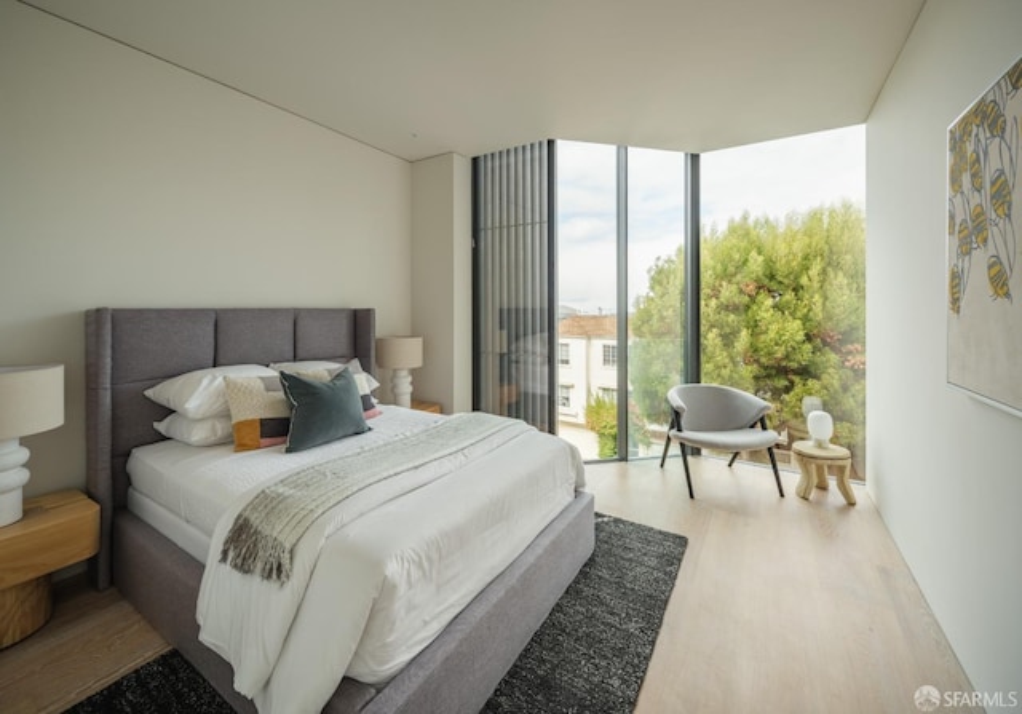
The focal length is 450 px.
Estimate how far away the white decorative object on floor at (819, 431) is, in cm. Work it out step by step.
Edges: (819, 410), (820, 448)
Real span ≈ 27.2 cm
Span in the image = √((820 − 819)² + (448 − 410)²) = 38 px
Distance from the camera = focal length × real span / span in the image = 450 × 27.2 / 38 = 322.1 cm
